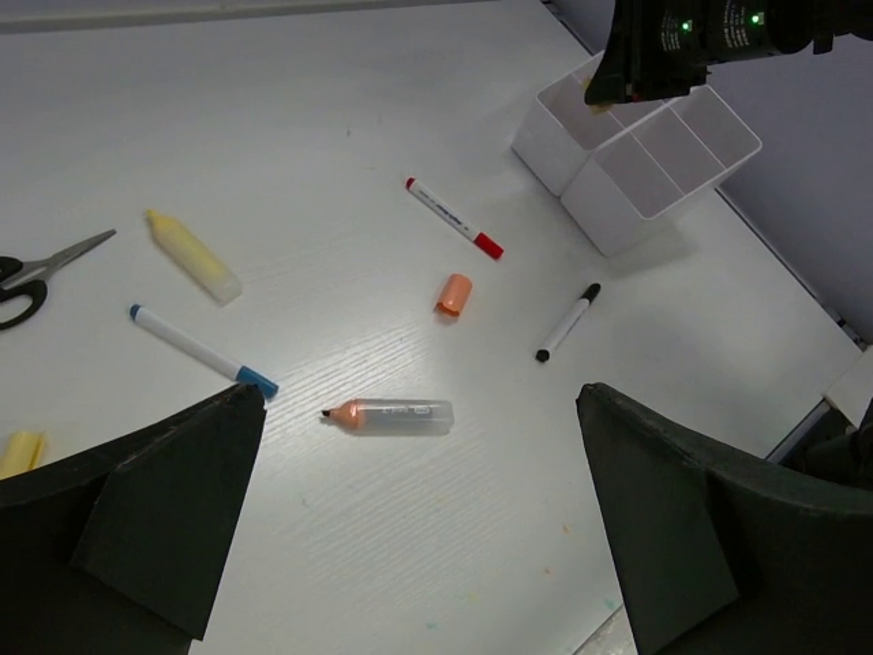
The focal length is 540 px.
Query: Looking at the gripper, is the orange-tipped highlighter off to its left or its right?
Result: left
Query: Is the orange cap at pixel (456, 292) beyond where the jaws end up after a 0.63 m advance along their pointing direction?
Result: nope
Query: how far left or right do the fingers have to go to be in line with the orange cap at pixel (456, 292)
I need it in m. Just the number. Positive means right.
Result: 0.021
